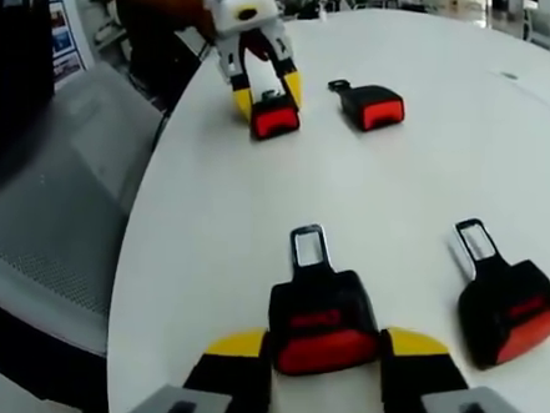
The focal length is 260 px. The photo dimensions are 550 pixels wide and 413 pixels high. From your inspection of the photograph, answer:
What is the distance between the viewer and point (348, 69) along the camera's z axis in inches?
15.51

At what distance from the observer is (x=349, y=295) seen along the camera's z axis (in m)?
0.111

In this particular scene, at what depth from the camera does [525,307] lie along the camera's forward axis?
0.065 meters

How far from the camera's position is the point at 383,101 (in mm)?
217

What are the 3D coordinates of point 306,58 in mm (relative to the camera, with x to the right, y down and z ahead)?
(57, -326, 509)

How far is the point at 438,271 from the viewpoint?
125 mm

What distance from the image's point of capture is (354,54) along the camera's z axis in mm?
463

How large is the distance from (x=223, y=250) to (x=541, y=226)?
0.234 m

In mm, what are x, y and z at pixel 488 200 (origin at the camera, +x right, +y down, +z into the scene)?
(151, -6, 143)

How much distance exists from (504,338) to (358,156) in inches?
7.13

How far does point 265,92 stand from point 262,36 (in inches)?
3.87

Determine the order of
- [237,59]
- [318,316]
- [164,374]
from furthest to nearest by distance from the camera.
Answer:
[237,59] > [164,374] > [318,316]

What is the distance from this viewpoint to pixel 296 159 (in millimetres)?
238

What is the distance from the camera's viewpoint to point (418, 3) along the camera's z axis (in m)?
3.569

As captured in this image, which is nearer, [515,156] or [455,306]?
[455,306]

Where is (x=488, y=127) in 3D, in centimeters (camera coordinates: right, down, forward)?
(21.6, -8.6, 19.7)

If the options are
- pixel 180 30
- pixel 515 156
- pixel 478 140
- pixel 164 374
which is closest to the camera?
pixel 164 374

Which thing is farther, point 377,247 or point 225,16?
point 225,16

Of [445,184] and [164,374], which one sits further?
[445,184]

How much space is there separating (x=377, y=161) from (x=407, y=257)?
3.77 inches

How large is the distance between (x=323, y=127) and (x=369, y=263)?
0.169 meters

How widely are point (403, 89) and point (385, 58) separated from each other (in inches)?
6.86

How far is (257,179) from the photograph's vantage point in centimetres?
23.3
